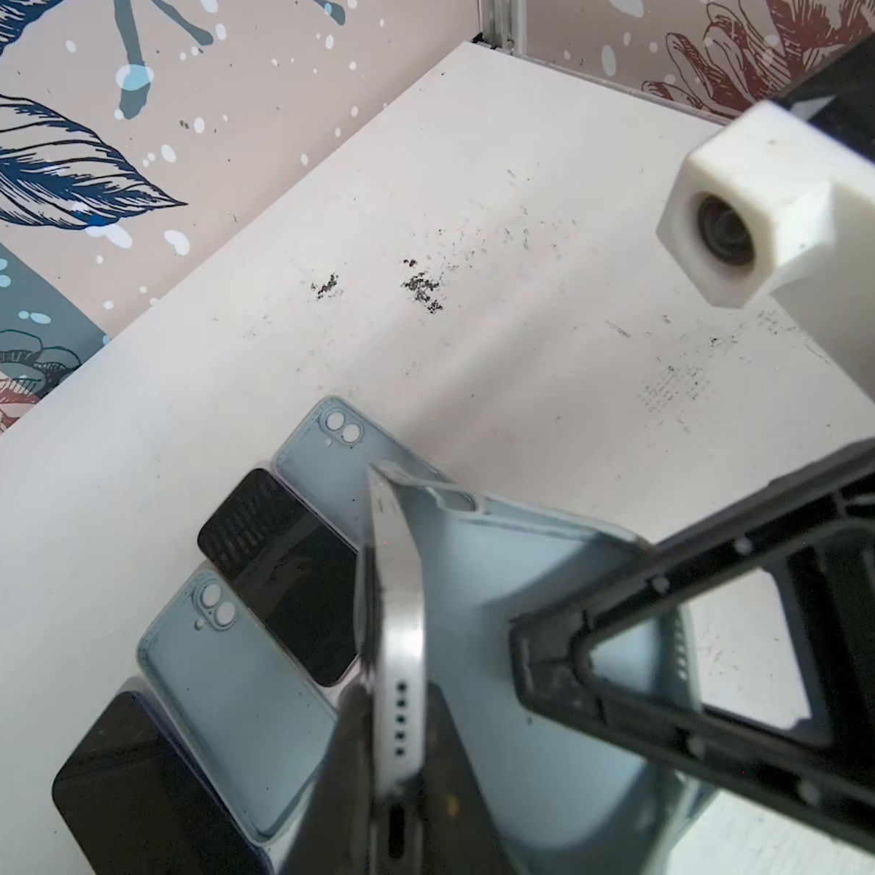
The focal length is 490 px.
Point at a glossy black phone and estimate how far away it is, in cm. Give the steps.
Pixel: (284, 560)
Edge pixels: (254, 612), (338, 535)
Size in pixels = sqrt((338 - 254)^2 + (612 - 535)^2) = 114 px
Actual size: about 7.3 cm
Depth = focal length * actual size / size in pixels = 490 * 7.3 / 114 = 31.4 cm
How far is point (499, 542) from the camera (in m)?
0.107
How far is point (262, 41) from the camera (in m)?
0.460
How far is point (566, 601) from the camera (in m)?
0.100
